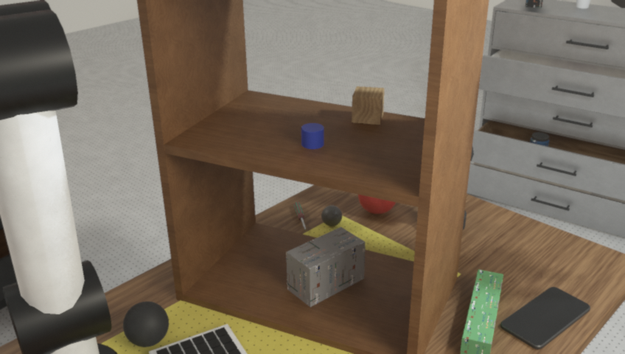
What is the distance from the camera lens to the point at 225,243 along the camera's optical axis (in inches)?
48.63

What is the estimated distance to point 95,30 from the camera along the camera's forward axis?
5454 millimetres

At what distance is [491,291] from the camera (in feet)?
3.58

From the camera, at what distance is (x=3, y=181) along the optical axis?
0.71m

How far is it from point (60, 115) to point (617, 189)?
297.0cm

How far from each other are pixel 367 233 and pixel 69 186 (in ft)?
6.99

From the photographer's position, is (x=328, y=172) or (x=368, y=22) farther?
(x=368, y=22)

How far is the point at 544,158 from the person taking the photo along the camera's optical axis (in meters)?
2.67

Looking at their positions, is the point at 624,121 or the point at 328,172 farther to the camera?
the point at 624,121

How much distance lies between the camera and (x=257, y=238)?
1.28 metres

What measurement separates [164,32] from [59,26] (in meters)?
0.30

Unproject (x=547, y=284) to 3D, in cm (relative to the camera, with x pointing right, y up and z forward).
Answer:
(41.8, -19.1, 117.0)

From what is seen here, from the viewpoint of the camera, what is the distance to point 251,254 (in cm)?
123.4

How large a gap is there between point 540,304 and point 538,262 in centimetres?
13.8

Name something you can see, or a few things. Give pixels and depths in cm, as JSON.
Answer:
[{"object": "ball", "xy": [146, 324], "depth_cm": 99.7}]

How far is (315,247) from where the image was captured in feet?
3.65

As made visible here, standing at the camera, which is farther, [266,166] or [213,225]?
[213,225]

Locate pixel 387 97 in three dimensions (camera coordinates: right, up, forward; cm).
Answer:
(45.9, 48.6, 402.9)
